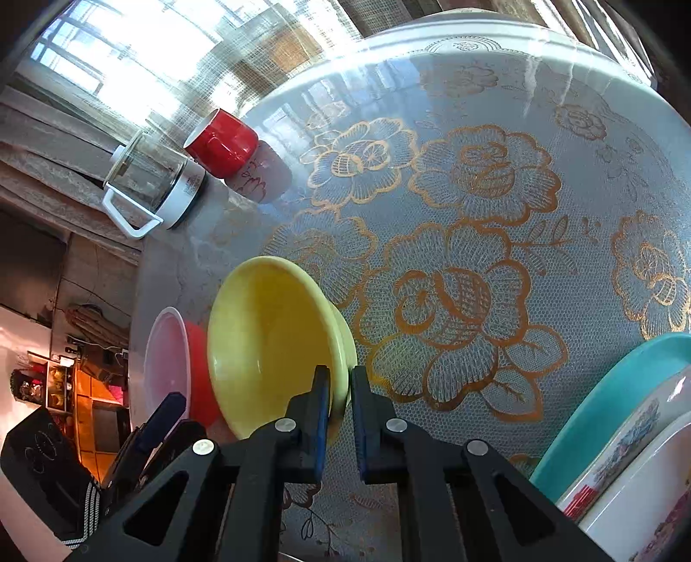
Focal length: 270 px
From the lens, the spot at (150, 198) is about 34.4 cm away.
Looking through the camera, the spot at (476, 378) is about 12.3 cm away.
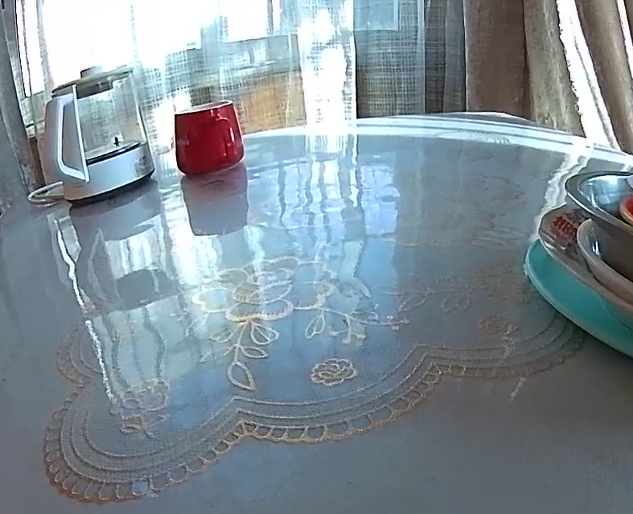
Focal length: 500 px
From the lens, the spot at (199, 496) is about 16.4 cm away.
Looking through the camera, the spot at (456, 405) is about 19.3 cm away.
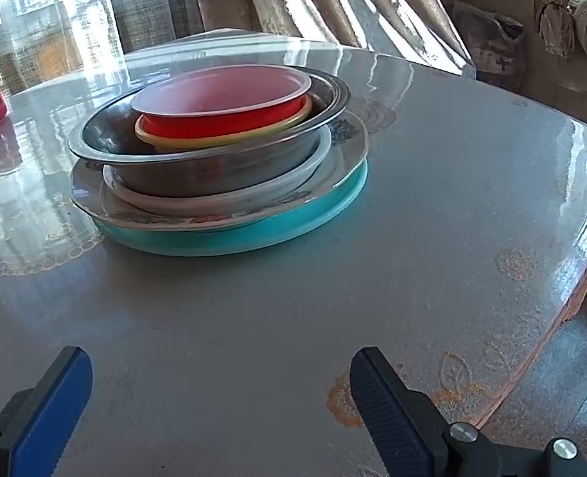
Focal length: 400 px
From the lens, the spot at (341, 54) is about 60.3 cm away.
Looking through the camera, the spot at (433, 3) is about 124.2 cm away.
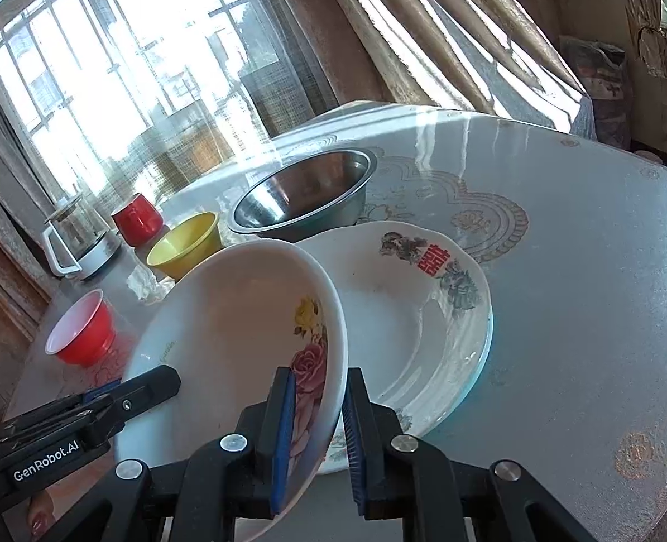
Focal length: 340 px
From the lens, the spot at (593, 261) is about 20.5 cm away.
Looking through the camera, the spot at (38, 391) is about 35.1 cm away.
